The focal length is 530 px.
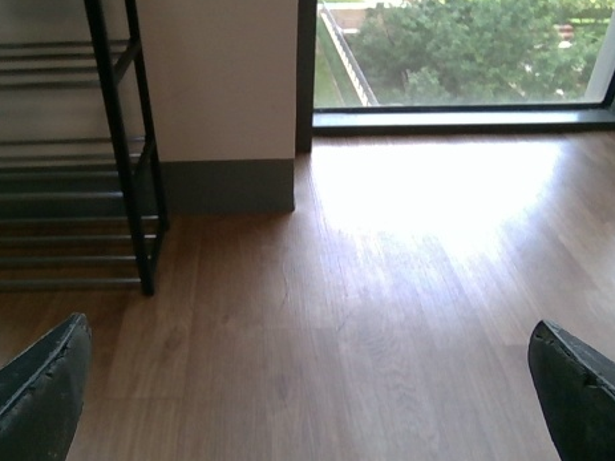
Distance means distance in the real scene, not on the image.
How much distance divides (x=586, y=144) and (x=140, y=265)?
1.147 metres

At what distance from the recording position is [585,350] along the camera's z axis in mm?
91

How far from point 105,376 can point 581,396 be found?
726mm

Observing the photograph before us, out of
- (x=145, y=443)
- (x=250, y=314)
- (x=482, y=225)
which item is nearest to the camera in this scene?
(x=145, y=443)

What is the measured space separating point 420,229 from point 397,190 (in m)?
0.139

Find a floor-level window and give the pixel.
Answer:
[466, 9]

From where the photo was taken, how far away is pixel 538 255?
0.987 meters

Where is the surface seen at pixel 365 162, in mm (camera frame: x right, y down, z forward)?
(134, -158, 1236)

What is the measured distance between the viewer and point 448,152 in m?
1.298

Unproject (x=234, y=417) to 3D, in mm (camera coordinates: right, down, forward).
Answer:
(-94, 239, 678)

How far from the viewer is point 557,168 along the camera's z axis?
1260 mm

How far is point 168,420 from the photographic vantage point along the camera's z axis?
66.8 centimetres

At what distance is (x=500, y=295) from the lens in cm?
89.4

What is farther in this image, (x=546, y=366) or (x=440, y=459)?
(x=440, y=459)

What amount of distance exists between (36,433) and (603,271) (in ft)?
3.411

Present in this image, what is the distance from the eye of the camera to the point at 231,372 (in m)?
0.732

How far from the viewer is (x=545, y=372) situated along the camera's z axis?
99 mm

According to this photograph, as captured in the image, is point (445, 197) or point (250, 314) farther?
point (445, 197)
